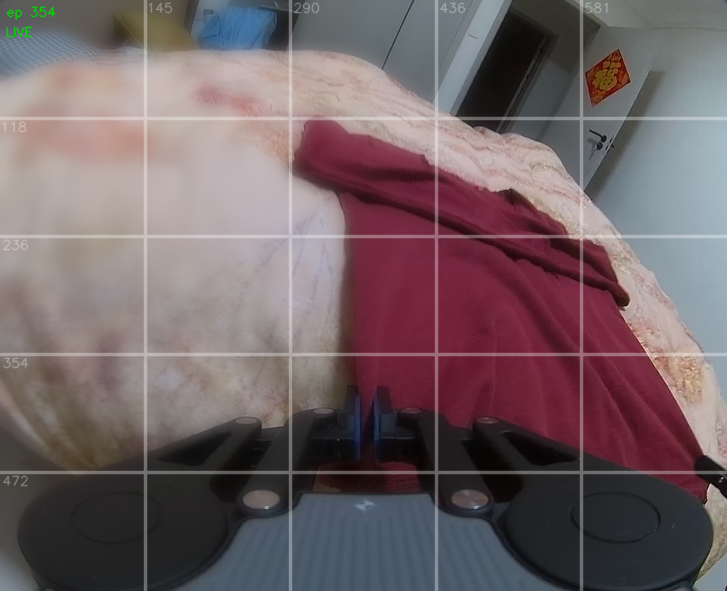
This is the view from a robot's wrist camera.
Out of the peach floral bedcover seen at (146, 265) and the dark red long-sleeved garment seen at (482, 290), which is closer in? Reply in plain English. It's the peach floral bedcover.
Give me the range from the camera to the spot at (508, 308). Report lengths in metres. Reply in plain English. 0.287 metres from the camera.
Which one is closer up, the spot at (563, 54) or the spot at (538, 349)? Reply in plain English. The spot at (538, 349) is in front.
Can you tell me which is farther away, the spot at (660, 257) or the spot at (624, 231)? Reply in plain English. The spot at (624, 231).
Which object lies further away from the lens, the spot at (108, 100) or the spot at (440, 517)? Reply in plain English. The spot at (108, 100) is the farther one.
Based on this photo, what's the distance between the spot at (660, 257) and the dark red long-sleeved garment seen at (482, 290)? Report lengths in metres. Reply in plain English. Approximately 2.153 metres.
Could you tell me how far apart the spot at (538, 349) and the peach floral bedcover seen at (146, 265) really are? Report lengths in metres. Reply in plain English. My estimate is 0.293 metres.
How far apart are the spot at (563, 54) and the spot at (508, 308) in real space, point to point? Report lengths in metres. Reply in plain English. approx 4.446 metres
